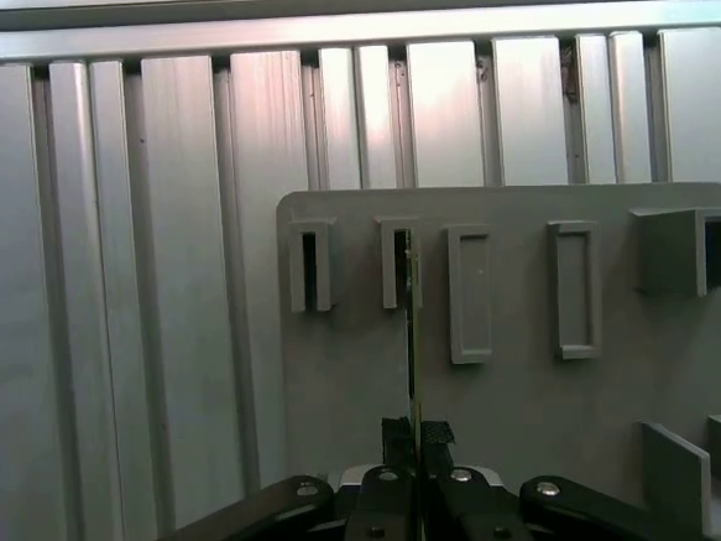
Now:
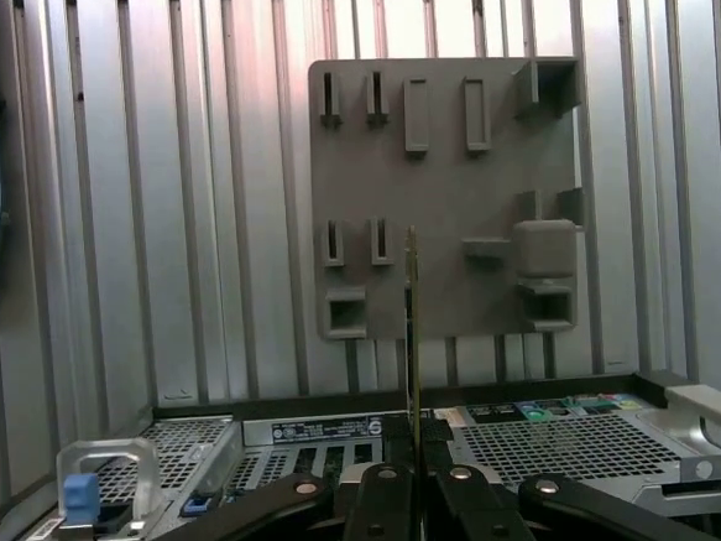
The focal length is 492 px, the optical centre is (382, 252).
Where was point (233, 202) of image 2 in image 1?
[146, 437]
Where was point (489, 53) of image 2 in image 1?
[590, 170]
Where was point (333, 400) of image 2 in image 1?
out of view
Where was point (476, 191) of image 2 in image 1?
[572, 418]
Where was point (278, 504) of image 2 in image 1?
on the gripper
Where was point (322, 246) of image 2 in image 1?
out of view
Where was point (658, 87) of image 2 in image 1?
out of view
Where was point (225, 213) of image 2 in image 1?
[133, 457]
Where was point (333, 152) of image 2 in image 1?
[320, 356]
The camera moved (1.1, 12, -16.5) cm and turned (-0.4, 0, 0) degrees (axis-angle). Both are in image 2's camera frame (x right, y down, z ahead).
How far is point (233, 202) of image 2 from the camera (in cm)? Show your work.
Same point in image 1: (146, 437)
Lens distortion: small
With the camera's turn undone = (146, 437) rotated by (0.4, 0, 0) degrees = (147, 433)
Parallax in y = 433 − 202 = 231 px
Pixels from centre = 433 − 252 = 181 px
Depth = (focal length × move down − pixels from centre × move ahead) ÷ parallax = (492 × 12 − 181 × (-16.5)) ÷ 231 = (5904 − (-2986.5)) ÷ 231 = 8890.5 ÷ 231 = 38.5 cm
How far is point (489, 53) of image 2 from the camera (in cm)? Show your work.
Same point in image 1: (590, 170)
Lens distortion: small
With the camera's turn undone = (590, 170) rotated by (0.4, 0, 0) degrees = (590, 166)
Parallax in y = 166 − 53 = 113 px
Pixels from centre = 166 − 252 = -86 px
Depth = (focal length × move down − pixels from centre × move ahead) ÷ parallax = (492 × 12 − (-86) × (-16.5)) ÷ 113 = (5904 − 1419) ÷ 113 = 4485 ÷ 113 = 39.7 cm
